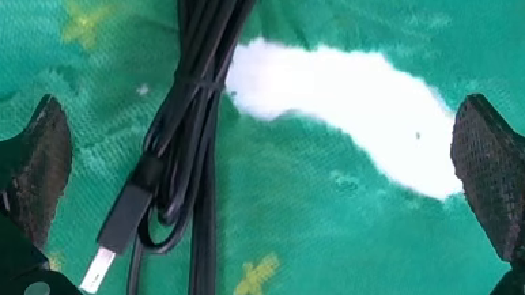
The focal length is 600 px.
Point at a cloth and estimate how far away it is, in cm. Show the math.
Pixel: (340, 98)
Opposite edges: (342, 134), (379, 52)
Size in pixels = √((379 − 342)² + (134 − 52)²) = 90 px
Physical size ≈ 2.4 cm
Distance from the camera = focal length × physical size / size in pixels = 600 × 2.4 / 90 = 16.0 cm
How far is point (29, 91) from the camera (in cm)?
14.4
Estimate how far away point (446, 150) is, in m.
0.17
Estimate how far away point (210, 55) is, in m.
0.14
